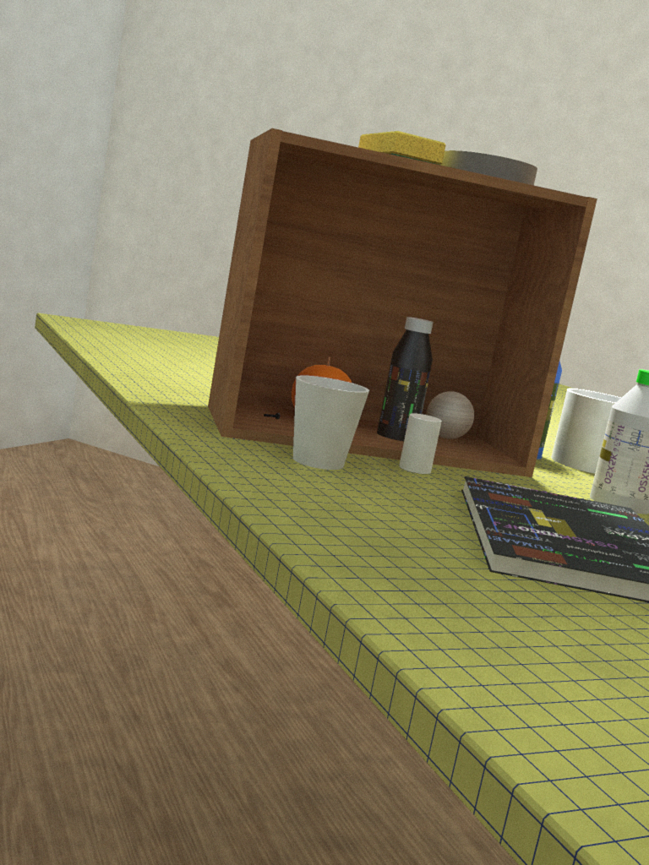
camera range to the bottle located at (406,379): 102 cm
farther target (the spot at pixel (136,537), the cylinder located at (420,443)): the spot at pixel (136,537)
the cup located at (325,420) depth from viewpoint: 86 cm
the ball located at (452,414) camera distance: 107 cm
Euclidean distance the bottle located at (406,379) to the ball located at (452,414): 8 cm
